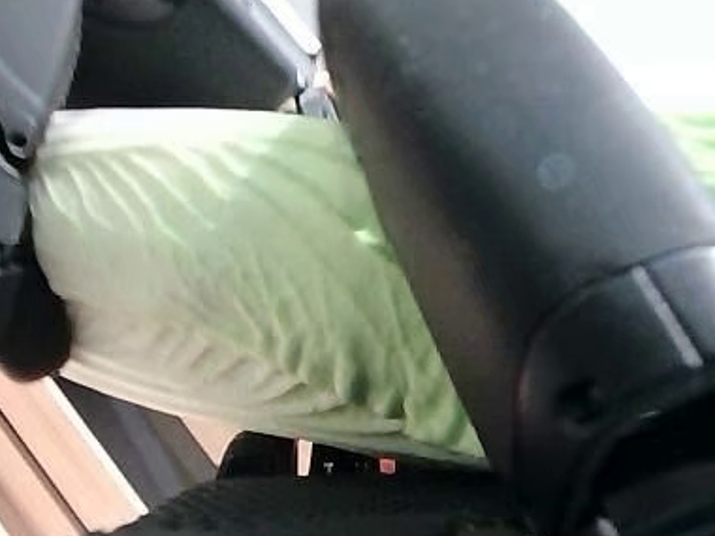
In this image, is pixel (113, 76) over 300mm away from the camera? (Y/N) N
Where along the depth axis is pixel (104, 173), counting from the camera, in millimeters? 128
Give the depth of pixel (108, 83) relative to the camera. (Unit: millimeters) 203
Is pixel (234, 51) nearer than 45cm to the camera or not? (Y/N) Y
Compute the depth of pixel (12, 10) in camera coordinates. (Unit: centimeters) 14.4
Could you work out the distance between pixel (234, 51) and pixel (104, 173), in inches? 3.6
